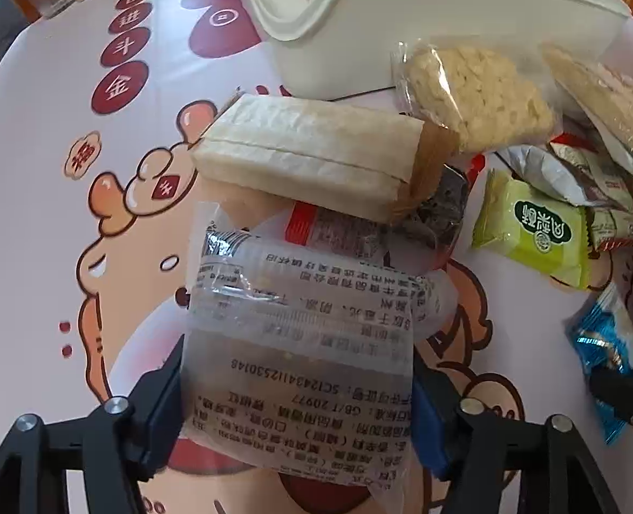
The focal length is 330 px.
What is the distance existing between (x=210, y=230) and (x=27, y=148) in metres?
0.24

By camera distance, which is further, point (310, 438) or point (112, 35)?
point (112, 35)

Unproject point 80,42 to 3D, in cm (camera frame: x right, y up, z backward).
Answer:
(-26.2, 24.7, -24.5)

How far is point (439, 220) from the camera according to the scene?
13.6cm

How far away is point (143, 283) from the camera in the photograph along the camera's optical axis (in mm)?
155

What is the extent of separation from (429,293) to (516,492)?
0.12m

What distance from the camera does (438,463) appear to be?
0.07 metres

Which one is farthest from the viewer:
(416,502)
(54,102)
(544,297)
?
(54,102)

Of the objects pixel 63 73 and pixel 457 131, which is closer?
pixel 457 131

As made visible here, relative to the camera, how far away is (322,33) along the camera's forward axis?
4.97 inches

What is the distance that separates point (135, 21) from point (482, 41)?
1.055ft

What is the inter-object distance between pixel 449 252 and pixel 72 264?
0.689ft

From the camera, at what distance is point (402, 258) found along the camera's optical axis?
5.96 inches

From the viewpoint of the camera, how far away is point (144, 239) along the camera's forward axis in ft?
0.53

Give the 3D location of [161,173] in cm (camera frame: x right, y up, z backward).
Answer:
(-9.0, 4.9, -17.4)

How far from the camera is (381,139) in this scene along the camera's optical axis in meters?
0.14

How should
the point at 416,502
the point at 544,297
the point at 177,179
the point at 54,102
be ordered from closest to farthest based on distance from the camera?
the point at 416,502
the point at 544,297
the point at 177,179
the point at 54,102

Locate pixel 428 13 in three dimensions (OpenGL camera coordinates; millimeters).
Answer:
(58, 119, -125)

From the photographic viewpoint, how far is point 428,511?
0.12 metres

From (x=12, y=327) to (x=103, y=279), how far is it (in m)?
0.09

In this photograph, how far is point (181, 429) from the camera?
0.09m

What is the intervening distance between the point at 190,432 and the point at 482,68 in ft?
0.69
